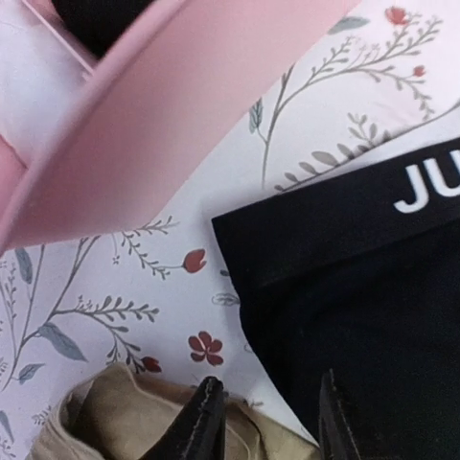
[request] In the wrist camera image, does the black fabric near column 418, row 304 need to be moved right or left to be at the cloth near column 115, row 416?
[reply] left
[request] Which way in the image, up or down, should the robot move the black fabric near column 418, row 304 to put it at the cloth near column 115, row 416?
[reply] down
